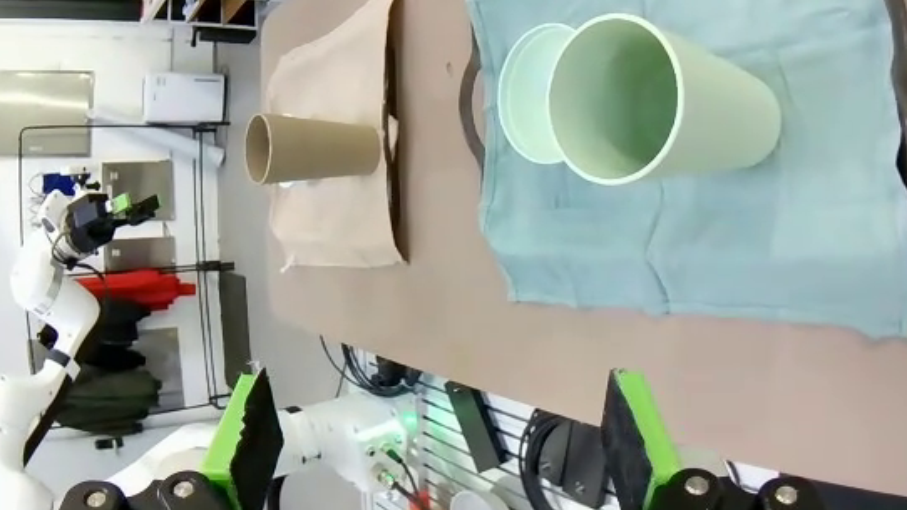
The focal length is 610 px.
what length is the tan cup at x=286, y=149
169 mm.
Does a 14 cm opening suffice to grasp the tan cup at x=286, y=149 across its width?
yes
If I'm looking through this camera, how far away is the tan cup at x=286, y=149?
685 mm, roughly.
